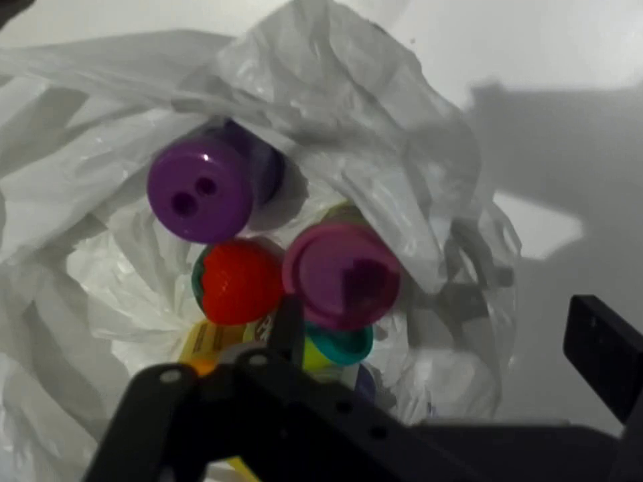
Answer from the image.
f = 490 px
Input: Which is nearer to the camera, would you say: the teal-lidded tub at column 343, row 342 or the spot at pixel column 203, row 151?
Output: spot at pixel column 203, row 151
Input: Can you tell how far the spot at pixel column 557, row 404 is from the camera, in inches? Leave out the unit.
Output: 11.0
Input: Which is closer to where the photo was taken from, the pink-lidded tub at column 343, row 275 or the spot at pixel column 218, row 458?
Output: spot at pixel column 218, row 458
